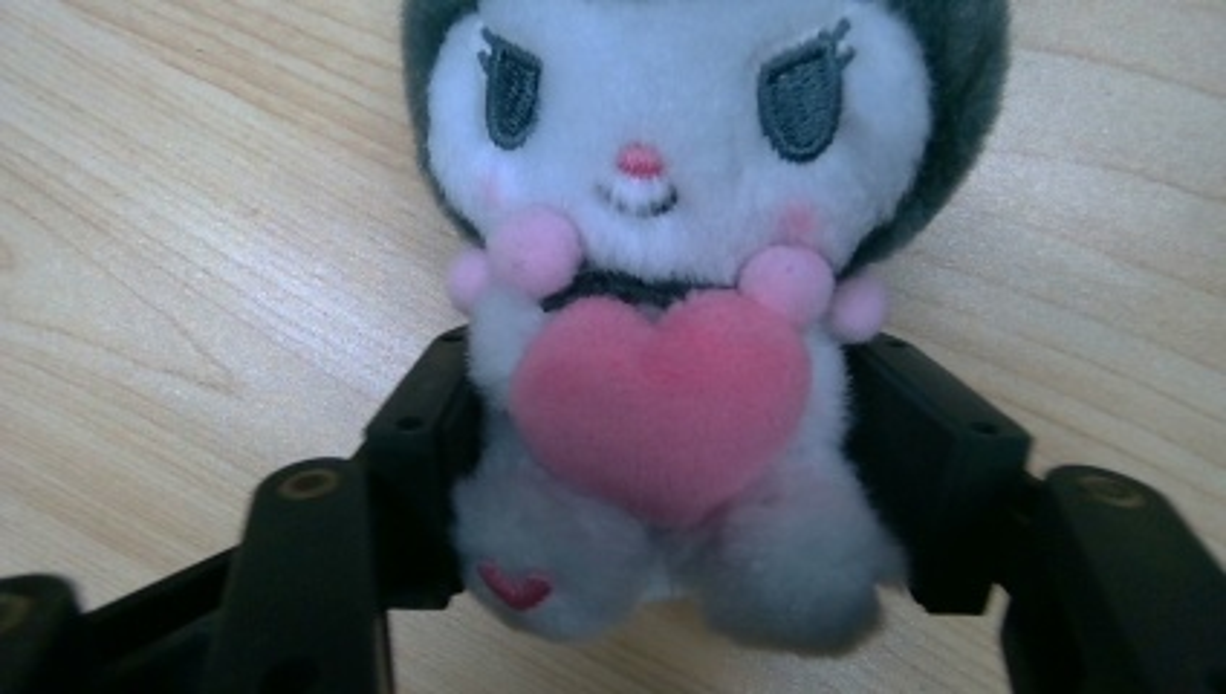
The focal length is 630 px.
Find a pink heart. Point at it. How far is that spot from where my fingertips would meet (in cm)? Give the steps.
Where the fingertips would meet: at (661, 383), depth: about 11.2 cm
Pink heart: at (657, 406), depth: about 5.8 cm
Forward = object depth - fingertip depth = 5.8 - 11.2 = -5.4 cm
Right of the fingertips: about -0.5 cm
Down from the fingertips: about -0.1 cm
Distance = sqrt(forward^2 + right^2 + down^2) = sqrt((-5.4)^2 + (-0.5)^2 + (-0.1)^2) = 5.4 cm
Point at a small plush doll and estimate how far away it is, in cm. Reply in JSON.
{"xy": [692, 151], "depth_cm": 5.9}
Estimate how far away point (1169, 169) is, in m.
0.106
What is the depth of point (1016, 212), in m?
0.108
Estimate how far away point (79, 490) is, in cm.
12.3
